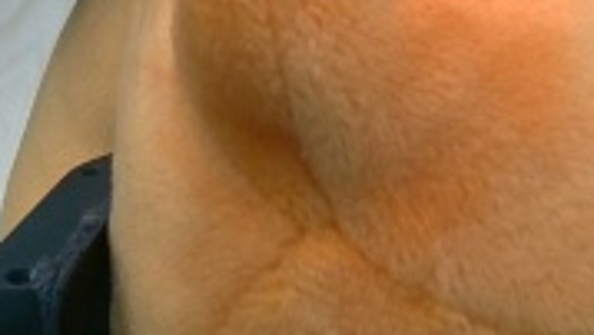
Guess how far the orange plush toy at 396,180 is from the lens. I need it in millimetres. Leave out the unit.
=> 59
Find the distance between the orange plush toy at 396,180 and the spot at pixel 114,283. I need it in millimetres. Leave out the unit.
=> 33
Distance of the spot at pixel 214,21 from camera < 40 millimetres? Return a boolean.
=> false
Taking depth into account, what's the distance between the spot at pixel 579,326 and the spot at pixel 373,253? I need it in millimetres. Leave out the unit.
=> 18
